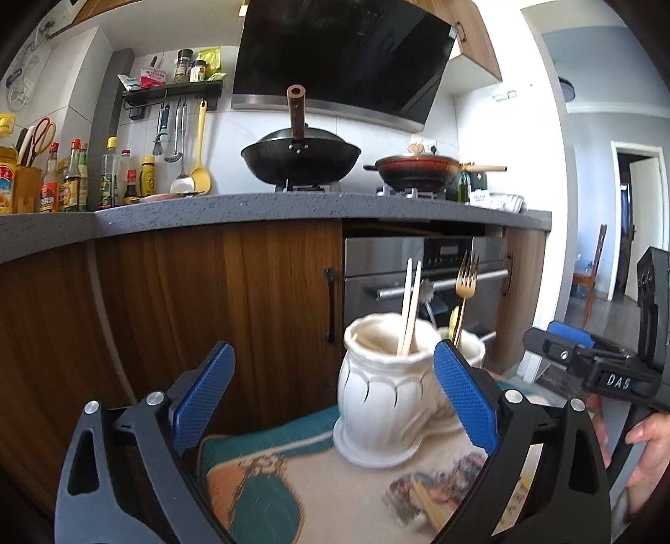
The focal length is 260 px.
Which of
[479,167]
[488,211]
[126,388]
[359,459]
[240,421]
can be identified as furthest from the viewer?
[479,167]

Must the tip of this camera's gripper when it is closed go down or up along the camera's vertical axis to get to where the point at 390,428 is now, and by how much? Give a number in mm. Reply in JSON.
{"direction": "down", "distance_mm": 97}

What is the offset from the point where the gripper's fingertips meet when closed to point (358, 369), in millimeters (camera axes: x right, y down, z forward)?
(22, 43, 70)

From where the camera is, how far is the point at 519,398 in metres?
0.060

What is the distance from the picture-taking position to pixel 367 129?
104.1cm

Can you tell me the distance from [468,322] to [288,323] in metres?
0.556

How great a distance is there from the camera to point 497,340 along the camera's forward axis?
822 millimetres

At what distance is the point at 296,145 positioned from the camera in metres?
0.564

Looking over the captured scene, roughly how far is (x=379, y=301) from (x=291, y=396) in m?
0.285

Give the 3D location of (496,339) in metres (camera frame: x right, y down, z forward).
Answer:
(0.630, 0.246, 0.816)

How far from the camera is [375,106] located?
94.6 cm

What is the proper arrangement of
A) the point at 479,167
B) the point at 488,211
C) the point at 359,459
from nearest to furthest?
the point at 359,459 → the point at 488,211 → the point at 479,167

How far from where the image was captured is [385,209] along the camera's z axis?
47.2 cm

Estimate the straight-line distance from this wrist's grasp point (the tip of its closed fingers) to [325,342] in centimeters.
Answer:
39.9

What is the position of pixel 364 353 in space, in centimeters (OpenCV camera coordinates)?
(2.5, 6.0, 19.0)

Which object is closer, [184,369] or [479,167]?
[184,369]

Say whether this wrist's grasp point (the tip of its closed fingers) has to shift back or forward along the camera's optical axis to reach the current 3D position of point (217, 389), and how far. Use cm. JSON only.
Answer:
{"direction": "back", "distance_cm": 4.2}

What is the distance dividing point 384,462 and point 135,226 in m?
0.457

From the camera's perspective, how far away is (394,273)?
0.548 m

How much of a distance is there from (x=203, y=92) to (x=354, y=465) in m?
1.126

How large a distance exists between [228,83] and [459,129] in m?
1.264

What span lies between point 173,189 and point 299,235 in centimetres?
64.9

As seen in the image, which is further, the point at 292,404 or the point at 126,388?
the point at 292,404

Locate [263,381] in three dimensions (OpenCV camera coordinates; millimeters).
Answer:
(-139, 216, 480)

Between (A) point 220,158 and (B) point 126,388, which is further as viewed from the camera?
(A) point 220,158

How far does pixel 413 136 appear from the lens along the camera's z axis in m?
1.139

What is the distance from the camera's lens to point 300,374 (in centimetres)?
51.0
